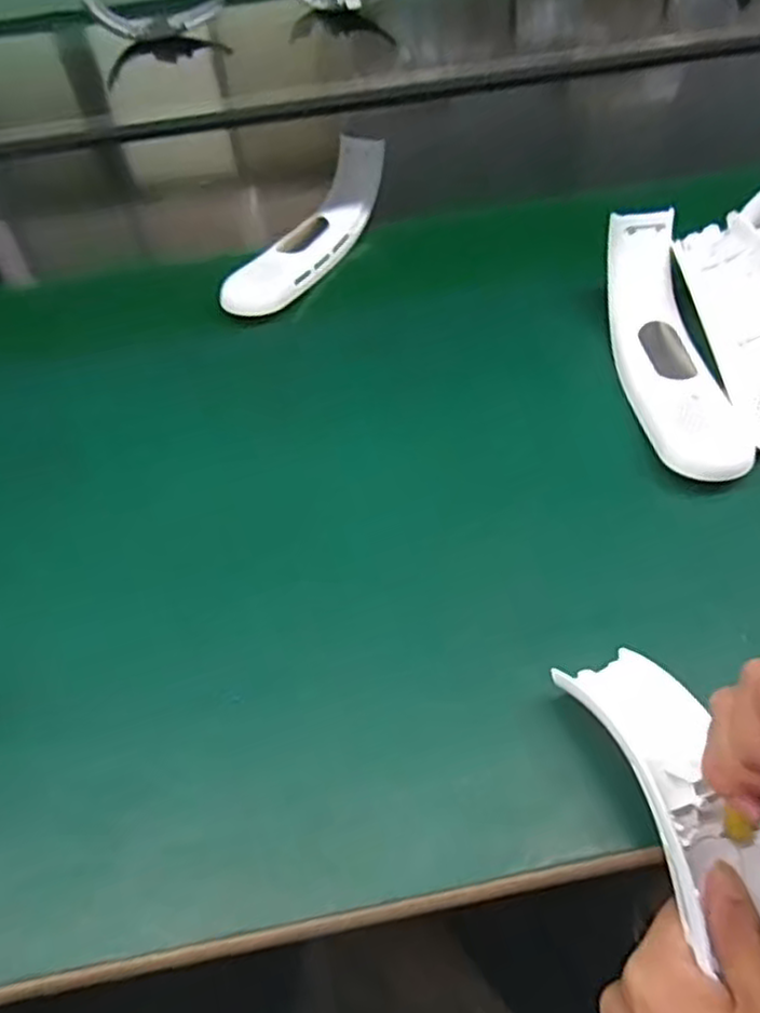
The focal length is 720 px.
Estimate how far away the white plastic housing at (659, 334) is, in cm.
44.6
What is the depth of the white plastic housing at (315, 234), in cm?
58.0
